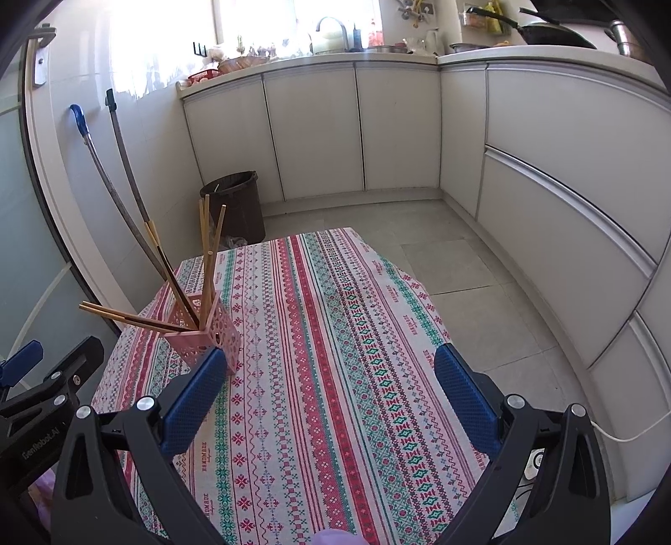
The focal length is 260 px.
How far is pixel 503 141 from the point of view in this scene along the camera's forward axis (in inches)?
24.26

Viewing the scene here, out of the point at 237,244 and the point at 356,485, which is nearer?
the point at 356,485

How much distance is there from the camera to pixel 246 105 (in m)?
0.925

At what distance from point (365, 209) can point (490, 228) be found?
0.637 m

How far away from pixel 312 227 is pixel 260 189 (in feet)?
1.080

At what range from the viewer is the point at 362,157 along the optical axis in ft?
3.692

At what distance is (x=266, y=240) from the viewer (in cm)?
114.6

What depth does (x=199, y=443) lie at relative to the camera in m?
0.248

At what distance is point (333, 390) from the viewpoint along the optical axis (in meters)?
0.304

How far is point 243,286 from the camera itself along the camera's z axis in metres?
0.471

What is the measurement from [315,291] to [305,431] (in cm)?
23.3

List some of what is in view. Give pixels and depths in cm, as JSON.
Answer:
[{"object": "holder", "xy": [212, 331], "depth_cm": 28.6}]

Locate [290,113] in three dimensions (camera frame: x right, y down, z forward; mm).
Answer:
(-178, -721, 970)

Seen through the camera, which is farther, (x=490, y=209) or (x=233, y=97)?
(x=233, y=97)

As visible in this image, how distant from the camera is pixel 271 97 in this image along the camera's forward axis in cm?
91.4

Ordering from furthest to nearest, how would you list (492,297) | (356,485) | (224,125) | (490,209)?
(224,125) → (490,209) → (492,297) → (356,485)

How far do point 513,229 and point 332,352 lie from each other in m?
0.739

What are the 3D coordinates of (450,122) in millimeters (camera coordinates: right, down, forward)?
(537, -698, 924)
